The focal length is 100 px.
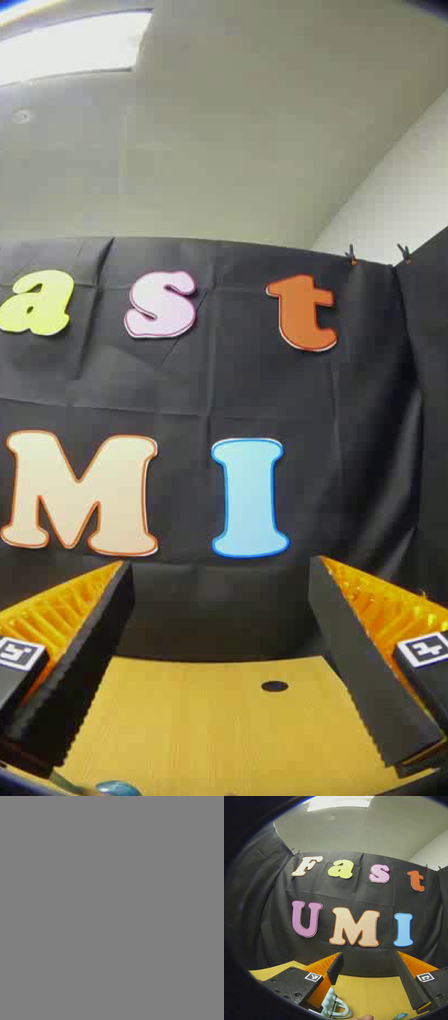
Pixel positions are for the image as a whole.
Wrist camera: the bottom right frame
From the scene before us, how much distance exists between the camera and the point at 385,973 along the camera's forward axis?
1.275 feet

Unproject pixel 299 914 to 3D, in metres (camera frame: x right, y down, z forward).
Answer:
(-0.212, 0.040, 0.541)

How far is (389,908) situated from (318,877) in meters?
0.424

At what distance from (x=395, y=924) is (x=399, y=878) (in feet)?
0.985

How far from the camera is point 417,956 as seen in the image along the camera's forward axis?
34.4cm

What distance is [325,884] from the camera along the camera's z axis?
1.709 feet

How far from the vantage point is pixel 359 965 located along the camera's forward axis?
42.9 cm

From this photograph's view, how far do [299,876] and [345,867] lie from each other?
0.292 metres

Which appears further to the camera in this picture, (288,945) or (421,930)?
(288,945)

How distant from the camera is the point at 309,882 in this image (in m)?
0.548

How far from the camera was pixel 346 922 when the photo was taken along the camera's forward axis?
463 millimetres

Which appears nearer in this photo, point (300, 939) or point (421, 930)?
point (421, 930)

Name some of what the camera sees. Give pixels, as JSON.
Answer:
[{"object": "wooden table", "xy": [370, 992]}]

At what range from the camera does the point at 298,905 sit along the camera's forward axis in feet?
1.793

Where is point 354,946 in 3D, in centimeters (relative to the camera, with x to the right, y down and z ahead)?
(7.7, 21.2, 44.3)

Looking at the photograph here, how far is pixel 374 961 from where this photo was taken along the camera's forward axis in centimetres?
40.9

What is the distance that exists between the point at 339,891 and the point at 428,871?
632 millimetres
